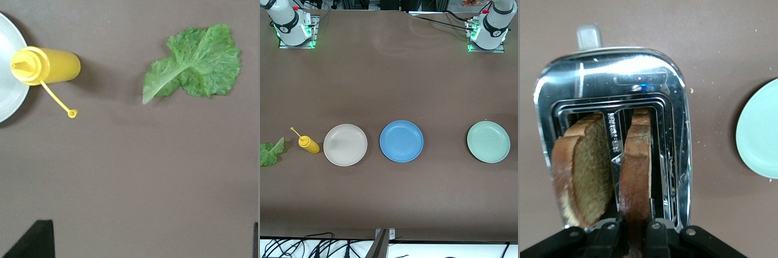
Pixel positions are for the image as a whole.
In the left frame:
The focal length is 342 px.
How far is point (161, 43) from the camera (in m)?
0.55
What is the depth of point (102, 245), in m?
0.59
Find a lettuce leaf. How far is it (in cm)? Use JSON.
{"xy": [195, 63], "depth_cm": 53.0}
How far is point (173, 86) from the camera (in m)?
0.55
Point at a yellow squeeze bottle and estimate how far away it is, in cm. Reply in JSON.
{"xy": [47, 65], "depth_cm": 41.7}
